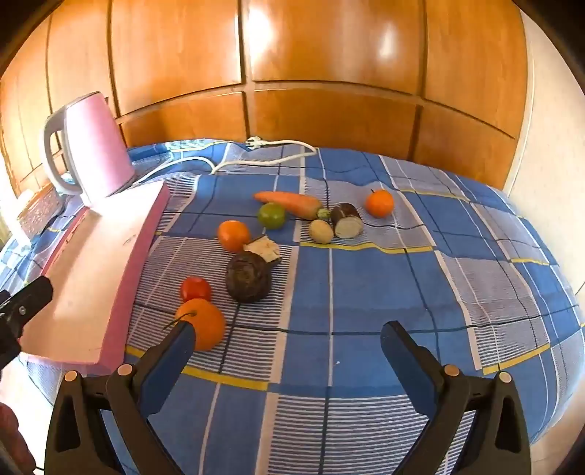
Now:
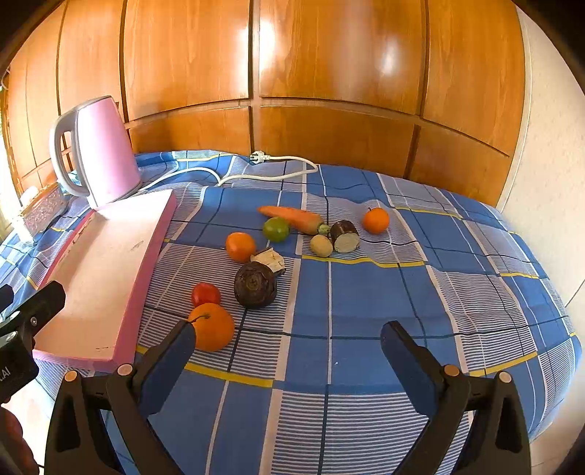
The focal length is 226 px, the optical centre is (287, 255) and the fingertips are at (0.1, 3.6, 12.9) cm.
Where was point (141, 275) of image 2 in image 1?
[130, 271]
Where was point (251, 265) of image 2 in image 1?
[242, 255]
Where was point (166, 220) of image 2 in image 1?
[158, 212]
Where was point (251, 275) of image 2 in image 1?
[243, 266]
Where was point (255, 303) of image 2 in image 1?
[248, 296]
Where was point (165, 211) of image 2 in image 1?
[157, 202]
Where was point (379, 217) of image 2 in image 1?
[383, 200]
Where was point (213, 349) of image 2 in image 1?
[203, 348]
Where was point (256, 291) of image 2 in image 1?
[248, 283]
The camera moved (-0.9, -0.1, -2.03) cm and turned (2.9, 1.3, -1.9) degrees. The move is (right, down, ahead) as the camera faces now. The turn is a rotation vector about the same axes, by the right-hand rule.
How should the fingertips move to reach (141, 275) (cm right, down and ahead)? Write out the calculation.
In image 1: (130, 271)
Lens distortion: too large to triangulate
Estimated depth ≈ 19.4 cm
Right of the camera ≈ -14.9 cm
Down from the camera ≈ 2.1 cm
From the fingertips = (right, down, depth) − fingertips = (-14.9, 2.1, 19.4) − (0.1, 3.6, 12.9) = (-15.0, -1.5, 6.5) cm
Between the fingers? no
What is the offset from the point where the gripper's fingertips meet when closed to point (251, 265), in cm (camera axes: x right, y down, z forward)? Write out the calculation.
In image 1: (242, 255)
Lens distortion: small
Without the rotation = (242, 255) rotated by (-2.9, -1.3, 1.9) degrees = (236, 265)
Shift in x = 236 − 251 = -15 px
Pixels from centre = 236 − 287 = -51 px
Depth = (focal length × move right − pixels from centre × move ahead) ÷ shift = (226 × (-0.9) − (-51) × (-2.03)) ÷ (-15) = (-203.4 − 103.53) ÷ (-15) = -306.93 ÷ (-15) = 20.5 cm
Right of the camera = (x − centre x) × depth ÷ focal length = (251 − 287) × 20.5 ÷ 226 = -3.3 cm
Down from the camera = (y − centre y) × depth ÷ focal length = (265 − 255) × 20.5 ÷ 226 = 0.9 cm
From the fingertips = (right, down, depth) − fingertips = (-3.3, 0.9, 20.5) − (0.1, 3.6, 12.9) = (-3.4, -2.7, 7.6) cm
Between the fingers? no
